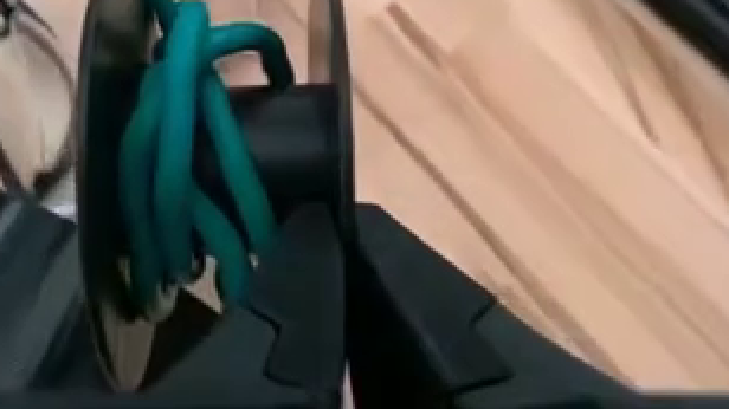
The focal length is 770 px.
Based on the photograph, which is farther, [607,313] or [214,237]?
[607,313]

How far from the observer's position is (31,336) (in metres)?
0.209

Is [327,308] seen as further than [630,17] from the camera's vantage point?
No

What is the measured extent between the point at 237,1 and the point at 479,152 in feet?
0.422

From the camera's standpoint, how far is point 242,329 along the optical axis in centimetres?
6.9

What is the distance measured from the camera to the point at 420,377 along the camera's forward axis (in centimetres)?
7.1

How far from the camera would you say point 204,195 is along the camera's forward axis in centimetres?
11.0

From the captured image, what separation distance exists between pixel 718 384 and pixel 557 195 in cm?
9.5

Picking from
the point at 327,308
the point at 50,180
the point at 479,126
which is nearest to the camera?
the point at 327,308

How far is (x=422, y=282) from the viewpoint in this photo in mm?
82

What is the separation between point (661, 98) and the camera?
0.373m

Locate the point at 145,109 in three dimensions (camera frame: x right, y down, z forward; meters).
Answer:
(-0.031, -0.013, 0.105)

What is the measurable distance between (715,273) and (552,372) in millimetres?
313

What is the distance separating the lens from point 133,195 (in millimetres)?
105

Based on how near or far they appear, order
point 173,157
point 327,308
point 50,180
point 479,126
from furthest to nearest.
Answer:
point 479,126 → point 50,180 → point 173,157 → point 327,308

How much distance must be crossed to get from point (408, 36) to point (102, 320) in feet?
0.951

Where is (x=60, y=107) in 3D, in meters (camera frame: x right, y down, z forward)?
(-0.140, -0.044, 0.336)

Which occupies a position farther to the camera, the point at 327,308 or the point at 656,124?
the point at 656,124

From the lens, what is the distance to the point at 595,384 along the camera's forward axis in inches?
2.58

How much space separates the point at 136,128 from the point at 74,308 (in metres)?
0.127

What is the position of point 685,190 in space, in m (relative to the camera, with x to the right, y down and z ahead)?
(0.139, -0.008, 0.360)

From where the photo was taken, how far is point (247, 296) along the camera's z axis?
0.250ft
